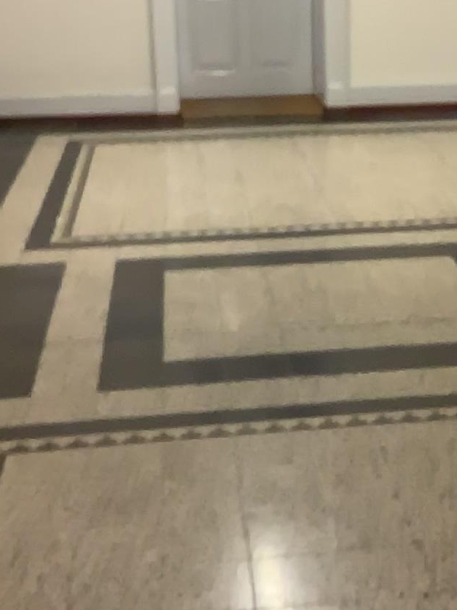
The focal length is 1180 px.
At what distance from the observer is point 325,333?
4.10m

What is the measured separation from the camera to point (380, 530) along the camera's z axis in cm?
288

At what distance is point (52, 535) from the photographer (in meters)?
2.93

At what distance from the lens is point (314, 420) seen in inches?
137

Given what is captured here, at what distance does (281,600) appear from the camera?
8.64 ft

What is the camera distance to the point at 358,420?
3.46m

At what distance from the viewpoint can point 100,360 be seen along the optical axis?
3940 mm

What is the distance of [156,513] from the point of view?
3008 millimetres
